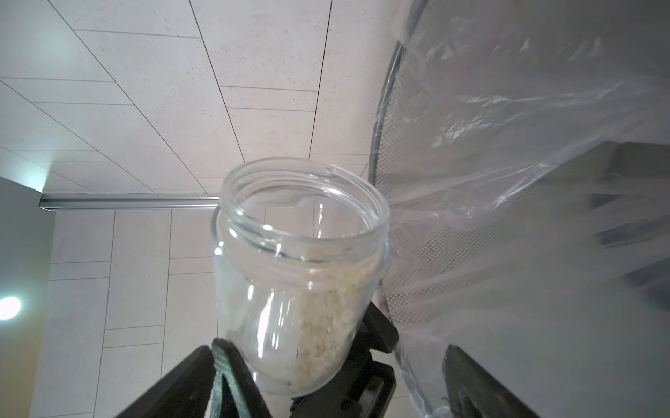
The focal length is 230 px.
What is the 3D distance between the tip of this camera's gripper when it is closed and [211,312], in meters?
0.59

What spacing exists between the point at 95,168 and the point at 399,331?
613mm

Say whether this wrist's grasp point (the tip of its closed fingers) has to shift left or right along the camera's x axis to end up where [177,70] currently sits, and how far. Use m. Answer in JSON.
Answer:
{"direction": "left", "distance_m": 0.176}

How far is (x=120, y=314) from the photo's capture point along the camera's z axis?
0.57 meters

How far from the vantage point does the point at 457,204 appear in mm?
209

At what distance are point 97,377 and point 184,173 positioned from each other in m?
0.49

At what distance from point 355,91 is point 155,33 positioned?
0.758 ft

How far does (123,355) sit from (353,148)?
0.69 metres

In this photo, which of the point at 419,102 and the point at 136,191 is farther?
the point at 136,191

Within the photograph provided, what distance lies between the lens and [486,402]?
6.7 centimetres

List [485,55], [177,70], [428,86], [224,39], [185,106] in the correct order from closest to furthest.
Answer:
[485,55]
[428,86]
[224,39]
[177,70]
[185,106]

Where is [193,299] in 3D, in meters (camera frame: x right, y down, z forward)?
(-0.330, 0.183, 0.592)

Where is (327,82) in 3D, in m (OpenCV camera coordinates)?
(0.004, -0.172, 0.310)

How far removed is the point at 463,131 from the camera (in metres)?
0.18

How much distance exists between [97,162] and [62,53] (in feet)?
0.86

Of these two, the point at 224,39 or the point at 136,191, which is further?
the point at 136,191

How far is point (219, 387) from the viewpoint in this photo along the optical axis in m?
0.10

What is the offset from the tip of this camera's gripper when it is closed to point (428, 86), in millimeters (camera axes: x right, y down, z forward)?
(78, -146, 82)

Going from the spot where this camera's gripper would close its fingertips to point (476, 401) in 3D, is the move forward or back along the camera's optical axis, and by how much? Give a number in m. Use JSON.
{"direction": "back", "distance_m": 0.024}

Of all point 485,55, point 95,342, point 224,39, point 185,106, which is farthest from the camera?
point 95,342

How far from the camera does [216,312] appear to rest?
59.2 centimetres

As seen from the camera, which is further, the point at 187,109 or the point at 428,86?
the point at 187,109

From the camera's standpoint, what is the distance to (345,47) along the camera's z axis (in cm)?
26.4

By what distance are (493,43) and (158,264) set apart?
722mm

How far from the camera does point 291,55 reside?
26.9 centimetres

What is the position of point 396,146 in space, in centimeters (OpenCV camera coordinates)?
(6.8, -6.6, 22.2)

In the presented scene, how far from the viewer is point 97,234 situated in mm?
590
